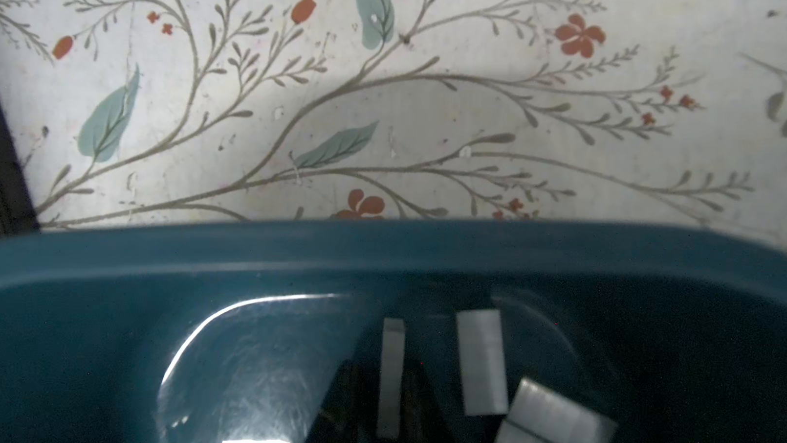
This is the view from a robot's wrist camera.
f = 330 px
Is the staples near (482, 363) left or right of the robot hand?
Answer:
right
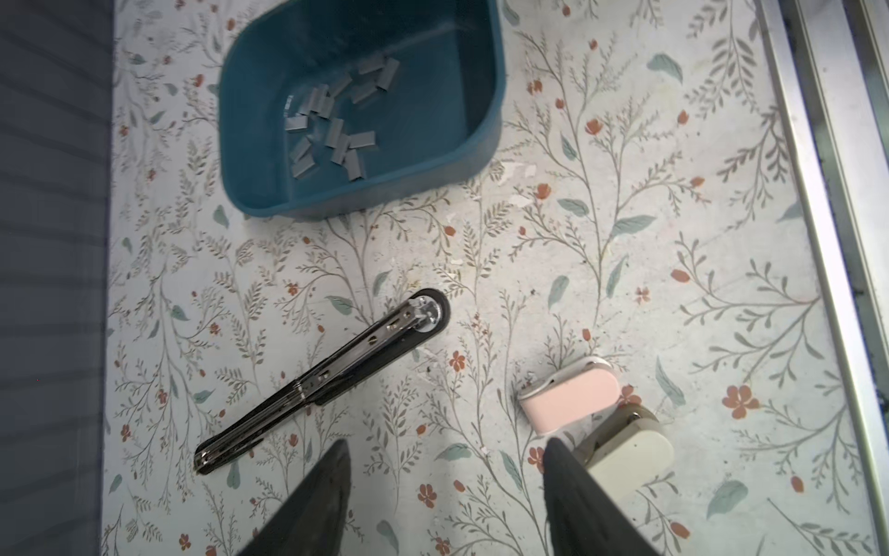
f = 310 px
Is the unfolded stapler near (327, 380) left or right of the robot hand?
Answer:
left
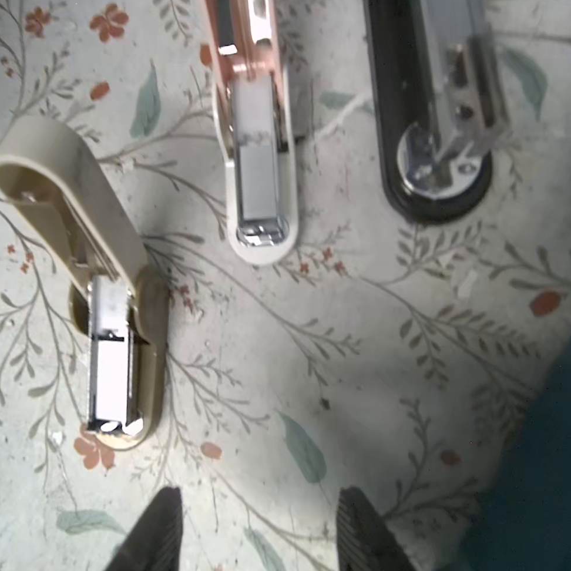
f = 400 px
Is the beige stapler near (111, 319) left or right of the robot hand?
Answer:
left
